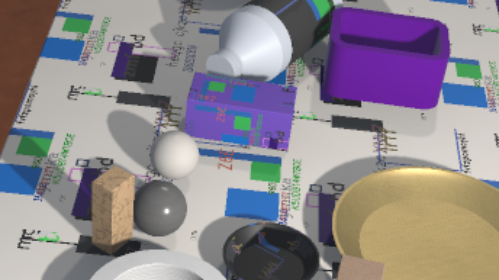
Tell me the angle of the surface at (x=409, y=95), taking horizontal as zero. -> 90 deg
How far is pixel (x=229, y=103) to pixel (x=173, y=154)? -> 8 cm
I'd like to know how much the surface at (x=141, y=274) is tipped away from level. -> 90 deg
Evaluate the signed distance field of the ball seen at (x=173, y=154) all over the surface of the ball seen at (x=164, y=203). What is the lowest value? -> 3 cm
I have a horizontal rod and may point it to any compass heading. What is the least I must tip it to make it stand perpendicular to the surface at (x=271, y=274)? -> 90 deg
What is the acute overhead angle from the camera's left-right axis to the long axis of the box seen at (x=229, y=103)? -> 7 deg
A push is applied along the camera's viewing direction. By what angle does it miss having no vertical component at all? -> 37 deg
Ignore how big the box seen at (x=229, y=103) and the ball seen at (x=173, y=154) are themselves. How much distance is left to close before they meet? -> 3 cm
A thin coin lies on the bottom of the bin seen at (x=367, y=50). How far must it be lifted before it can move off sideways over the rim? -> 5 cm
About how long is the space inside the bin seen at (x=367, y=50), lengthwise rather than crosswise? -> 9 cm
